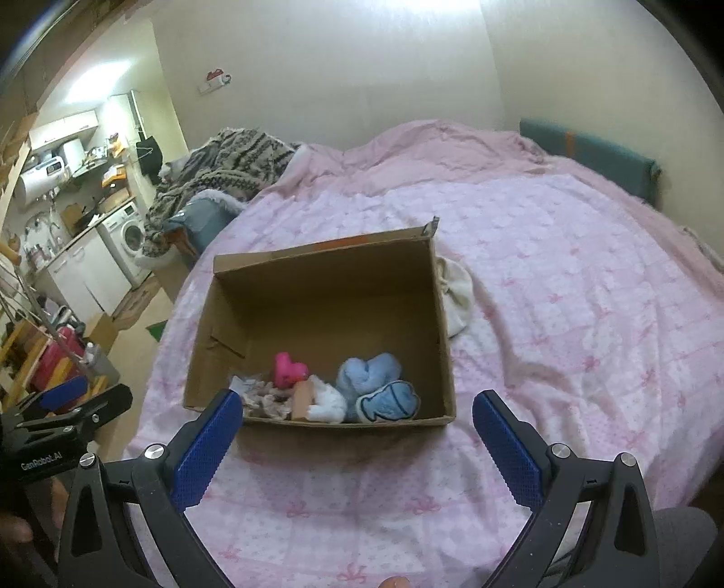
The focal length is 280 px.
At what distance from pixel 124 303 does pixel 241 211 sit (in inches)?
91.99

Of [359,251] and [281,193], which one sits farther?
[281,193]

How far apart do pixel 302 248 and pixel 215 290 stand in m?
0.19

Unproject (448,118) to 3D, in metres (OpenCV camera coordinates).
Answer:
(0.558, -1.235, 1.378)

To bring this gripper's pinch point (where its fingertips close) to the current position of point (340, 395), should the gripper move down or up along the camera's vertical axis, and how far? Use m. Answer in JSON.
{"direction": "down", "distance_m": 0.049}

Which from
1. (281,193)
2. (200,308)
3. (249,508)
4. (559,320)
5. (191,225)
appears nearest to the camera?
(249,508)

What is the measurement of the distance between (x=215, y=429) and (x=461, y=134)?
4.975ft

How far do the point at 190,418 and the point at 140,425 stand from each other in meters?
0.13

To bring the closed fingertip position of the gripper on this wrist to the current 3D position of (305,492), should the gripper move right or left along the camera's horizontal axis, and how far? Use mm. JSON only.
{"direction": "left", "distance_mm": 59}

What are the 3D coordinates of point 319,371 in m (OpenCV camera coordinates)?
(-0.051, 0.073, 0.349)

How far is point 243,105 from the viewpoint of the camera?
1.32 meters

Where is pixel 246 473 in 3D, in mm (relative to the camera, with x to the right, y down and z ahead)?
(-134, 188, 270)

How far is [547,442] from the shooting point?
209 millimetres

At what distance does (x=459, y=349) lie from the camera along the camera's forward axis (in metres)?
0.35

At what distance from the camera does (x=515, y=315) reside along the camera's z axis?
0.36 meters

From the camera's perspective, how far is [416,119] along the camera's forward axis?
4.621 ft

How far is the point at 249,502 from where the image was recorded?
24.1 centimetres

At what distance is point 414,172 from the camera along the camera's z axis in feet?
3.43

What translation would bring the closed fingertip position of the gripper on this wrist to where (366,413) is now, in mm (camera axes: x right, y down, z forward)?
(5, 58, 125)

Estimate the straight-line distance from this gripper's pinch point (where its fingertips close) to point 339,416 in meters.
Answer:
0.15

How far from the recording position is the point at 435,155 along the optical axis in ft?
3.75

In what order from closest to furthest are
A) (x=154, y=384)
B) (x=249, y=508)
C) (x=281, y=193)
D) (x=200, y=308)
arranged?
(x=249, y=508) → (x=154, y=384) → (x=200, y=308) → (x=281, y=193)

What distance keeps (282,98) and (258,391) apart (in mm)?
1810

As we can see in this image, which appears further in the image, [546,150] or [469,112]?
[469,112]

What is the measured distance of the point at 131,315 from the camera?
1.79m

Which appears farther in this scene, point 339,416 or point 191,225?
point 191,225

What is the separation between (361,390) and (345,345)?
0.295ft
